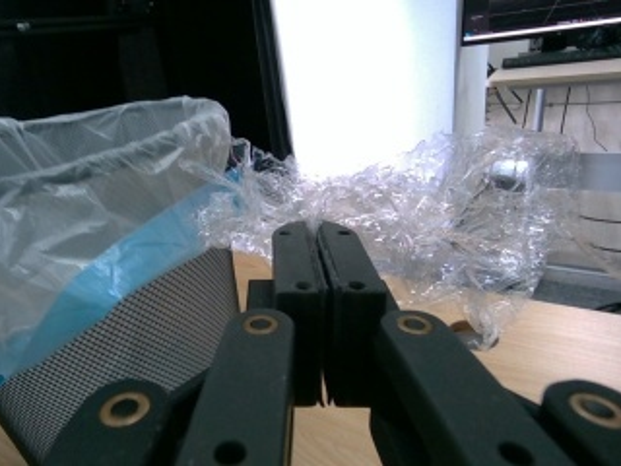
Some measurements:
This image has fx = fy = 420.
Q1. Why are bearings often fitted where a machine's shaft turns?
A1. They reduce friction and support the shaft so it can turn smoothly.

Q2. i need the depth for the basket @ column 123, row 336
Give it in mm.
A2. 245 mm

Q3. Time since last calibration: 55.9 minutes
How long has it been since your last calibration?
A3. 55.9 minutes

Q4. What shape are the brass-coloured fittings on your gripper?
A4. They are round rings with a hole in the middle.

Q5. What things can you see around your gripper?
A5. Mesh bin with a liner, crumpled clear plastic, wooden table, monitor, desk

Q6. From the camera, how far is the plastic wad @ column 408, row 206, in mm?
A6. 140 mm

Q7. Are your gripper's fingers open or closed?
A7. Closed

